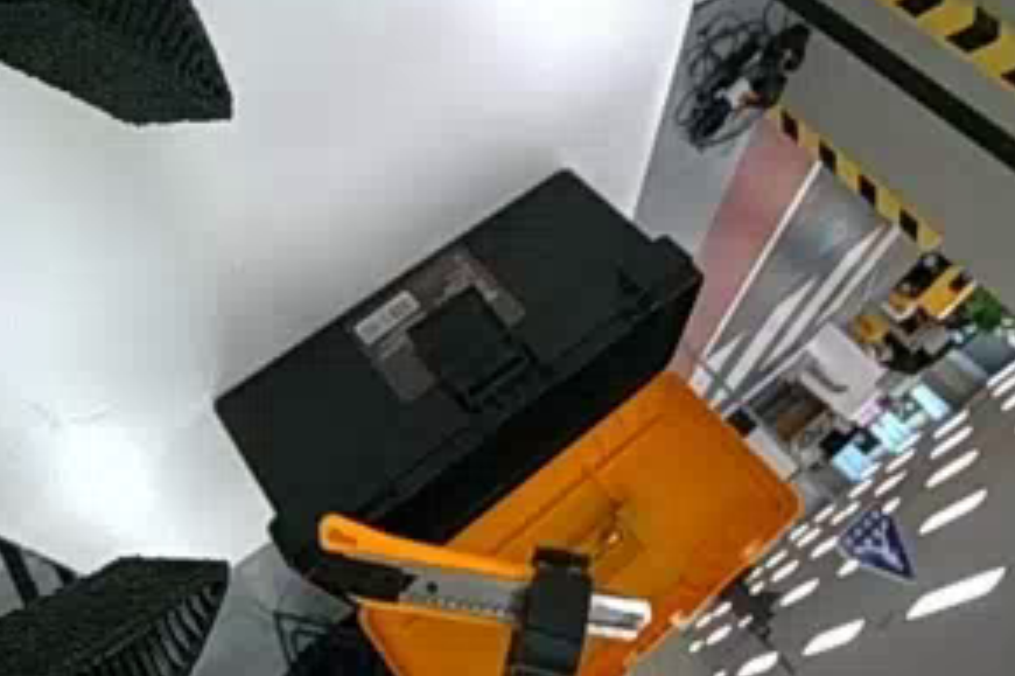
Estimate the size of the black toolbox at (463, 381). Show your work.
Physical size ~ 33.4 cm
Edge pixels: (277, 506), (673, 242)
Size in pixels = sqrt((673 - 277)**2 + (506 - 242)**2) = 476 px
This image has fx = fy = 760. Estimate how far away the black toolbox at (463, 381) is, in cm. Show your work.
Depth = focal length * physical size / size in pixels = 760 * 33.4 / 476 = 53.3 cm
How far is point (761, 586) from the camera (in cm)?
823.9
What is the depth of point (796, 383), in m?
9.192
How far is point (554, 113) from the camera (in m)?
0.557
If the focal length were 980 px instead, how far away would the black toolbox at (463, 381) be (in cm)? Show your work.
Depth = focal length * physical size / size in pixels = 980 * 33.4 / 476 = 68.8 cm
